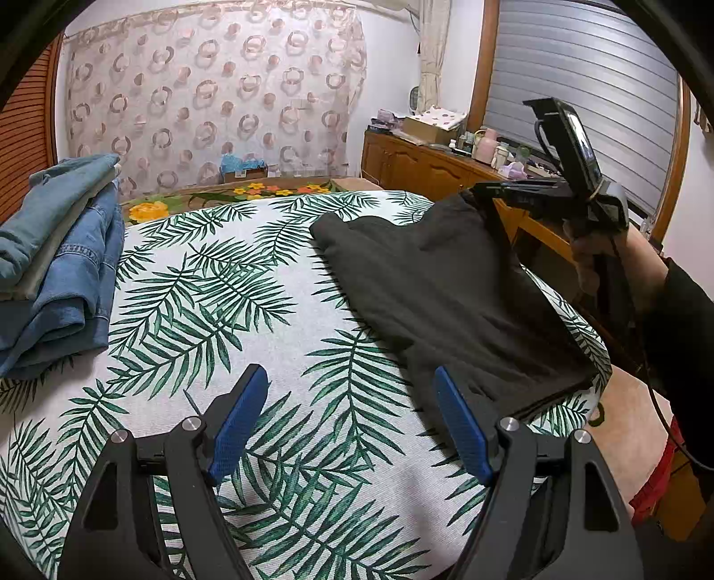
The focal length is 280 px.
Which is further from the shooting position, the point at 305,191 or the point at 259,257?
the point at 305,191

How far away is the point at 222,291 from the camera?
0.728 ft

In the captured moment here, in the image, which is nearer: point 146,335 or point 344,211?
point 146,335

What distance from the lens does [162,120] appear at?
120.2 centimetres

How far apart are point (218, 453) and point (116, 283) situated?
0.259m

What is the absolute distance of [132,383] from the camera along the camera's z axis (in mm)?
139

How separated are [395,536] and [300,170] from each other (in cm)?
214.0

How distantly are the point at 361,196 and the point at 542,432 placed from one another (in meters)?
0.405

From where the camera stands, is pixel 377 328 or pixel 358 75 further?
pixel 358 75

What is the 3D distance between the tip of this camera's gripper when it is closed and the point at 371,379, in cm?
5.2

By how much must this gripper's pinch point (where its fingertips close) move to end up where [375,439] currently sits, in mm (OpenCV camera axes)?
(15, 45, 13)

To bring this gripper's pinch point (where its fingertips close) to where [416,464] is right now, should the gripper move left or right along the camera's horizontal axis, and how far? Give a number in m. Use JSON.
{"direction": "right", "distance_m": 0.038}

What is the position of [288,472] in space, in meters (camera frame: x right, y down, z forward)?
(-0.033, 0.091, 0.122)

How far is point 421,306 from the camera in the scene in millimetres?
218

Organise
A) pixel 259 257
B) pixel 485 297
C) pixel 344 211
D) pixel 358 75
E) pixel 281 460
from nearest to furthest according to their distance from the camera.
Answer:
pixel 281 460 → pixel 485 297 → pixel 259 257 → pixel 344 211 → pixel 358 75

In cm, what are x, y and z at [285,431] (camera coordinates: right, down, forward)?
(-3.6, 7.4, 14.1)

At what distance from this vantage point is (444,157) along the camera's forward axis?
54.75 inches

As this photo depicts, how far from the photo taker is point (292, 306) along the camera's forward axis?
221 mm

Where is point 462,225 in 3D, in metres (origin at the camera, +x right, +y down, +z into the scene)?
(0.116, -0.077, 0.263)

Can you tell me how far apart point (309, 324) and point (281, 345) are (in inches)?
1.14

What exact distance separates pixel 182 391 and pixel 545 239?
53.22 inches

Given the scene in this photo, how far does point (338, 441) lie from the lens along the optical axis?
14.1 cm

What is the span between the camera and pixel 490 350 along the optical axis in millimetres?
196

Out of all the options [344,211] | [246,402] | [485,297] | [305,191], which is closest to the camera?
[246,402]

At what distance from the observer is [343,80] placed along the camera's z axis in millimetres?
1547

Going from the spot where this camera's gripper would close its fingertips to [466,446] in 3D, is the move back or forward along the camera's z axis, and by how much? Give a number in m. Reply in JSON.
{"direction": "back", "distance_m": 0.056}
